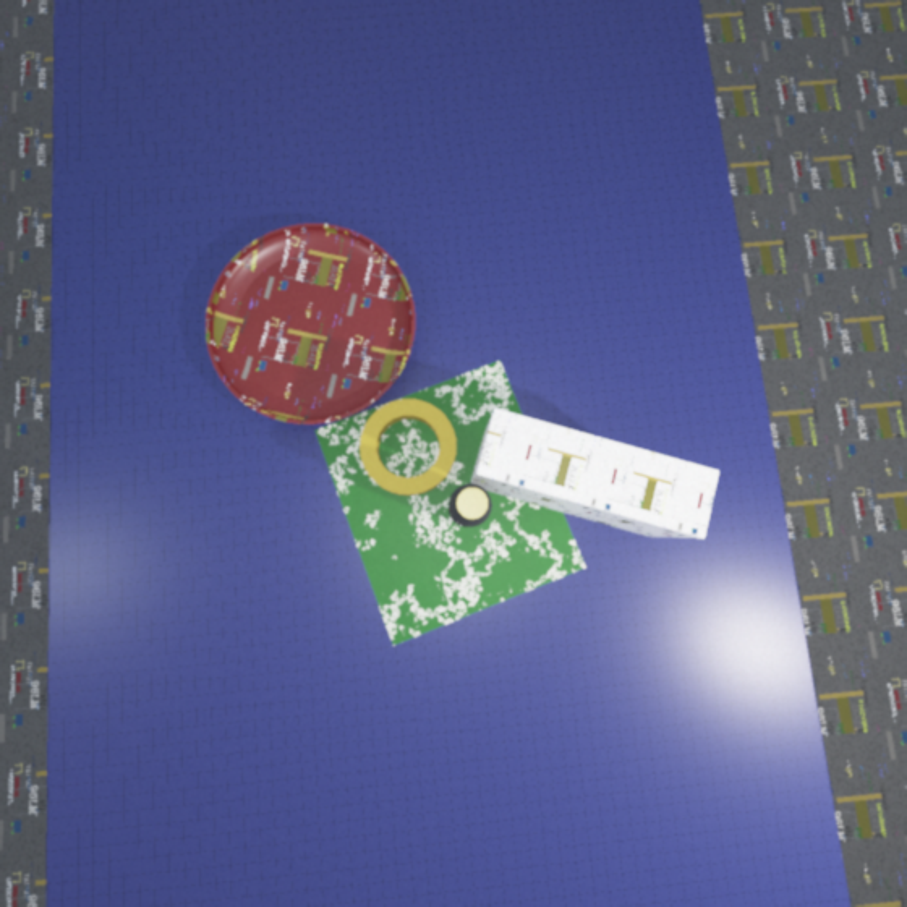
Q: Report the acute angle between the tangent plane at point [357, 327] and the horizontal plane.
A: 0°
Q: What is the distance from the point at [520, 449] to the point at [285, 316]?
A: 0.36 metres
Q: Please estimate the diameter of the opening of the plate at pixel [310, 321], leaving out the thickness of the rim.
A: 0.25 metres
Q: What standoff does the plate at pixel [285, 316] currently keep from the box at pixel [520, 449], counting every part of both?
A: 0.13 metres
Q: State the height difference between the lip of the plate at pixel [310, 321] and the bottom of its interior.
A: 0.02 metres
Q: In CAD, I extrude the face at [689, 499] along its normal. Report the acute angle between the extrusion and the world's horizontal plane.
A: 90°
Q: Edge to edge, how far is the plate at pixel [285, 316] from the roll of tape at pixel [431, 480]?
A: 0.01 metres
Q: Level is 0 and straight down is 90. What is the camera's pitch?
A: 82°
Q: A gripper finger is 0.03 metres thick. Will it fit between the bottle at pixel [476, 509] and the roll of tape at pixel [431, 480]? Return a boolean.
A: false
